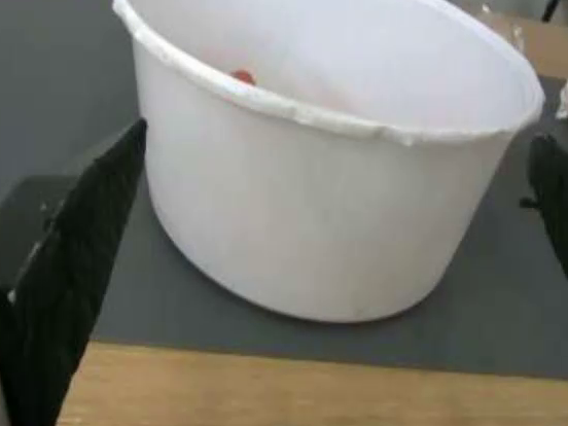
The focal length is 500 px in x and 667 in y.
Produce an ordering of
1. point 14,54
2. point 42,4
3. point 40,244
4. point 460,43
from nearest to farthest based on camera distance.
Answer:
point 40,244, point 460,43, point 14,54, point 42,4

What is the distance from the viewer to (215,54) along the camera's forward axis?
0.351m

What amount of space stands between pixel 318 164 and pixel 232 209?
0.044 metres

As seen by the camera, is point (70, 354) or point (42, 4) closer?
point (70, 354)

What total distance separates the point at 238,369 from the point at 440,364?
10.2cm

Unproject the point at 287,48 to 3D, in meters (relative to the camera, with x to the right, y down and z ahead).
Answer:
(0.003, -0.092, 0.364)

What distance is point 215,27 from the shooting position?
1.142 ft

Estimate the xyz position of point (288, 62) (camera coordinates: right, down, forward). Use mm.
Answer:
(4, -84, 365)

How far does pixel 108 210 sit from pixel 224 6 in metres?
0.266

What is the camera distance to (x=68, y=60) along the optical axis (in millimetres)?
401

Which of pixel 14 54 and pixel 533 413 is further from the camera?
pixel 14 54

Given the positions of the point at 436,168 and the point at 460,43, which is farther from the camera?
the point at 460,43

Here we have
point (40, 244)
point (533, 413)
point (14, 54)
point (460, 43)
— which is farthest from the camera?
point (14, 54)

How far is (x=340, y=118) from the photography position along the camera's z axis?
18.6 centimetres

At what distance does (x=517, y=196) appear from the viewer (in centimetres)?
38.4

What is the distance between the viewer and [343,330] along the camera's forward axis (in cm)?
25.5

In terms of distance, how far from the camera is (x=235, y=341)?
0.783 feet

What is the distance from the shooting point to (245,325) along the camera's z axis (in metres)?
0.246

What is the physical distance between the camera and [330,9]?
1.178 ft

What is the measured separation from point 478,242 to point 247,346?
178 mm

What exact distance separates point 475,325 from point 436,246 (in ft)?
0.188

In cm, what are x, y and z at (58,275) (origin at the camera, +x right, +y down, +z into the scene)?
(-3.9, 0.8, 8.9)

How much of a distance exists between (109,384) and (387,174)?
131mm
